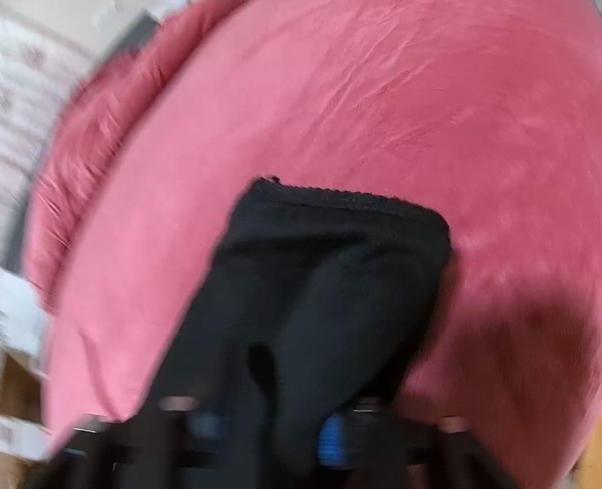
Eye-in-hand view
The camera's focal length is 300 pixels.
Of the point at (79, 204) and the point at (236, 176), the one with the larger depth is the point at (79, 204).
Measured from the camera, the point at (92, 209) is 79.8 cm away.
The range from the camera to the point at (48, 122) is 119.1 cm.
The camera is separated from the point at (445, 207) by 12.0 cm.
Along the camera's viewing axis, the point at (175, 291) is 22.5 cm out.
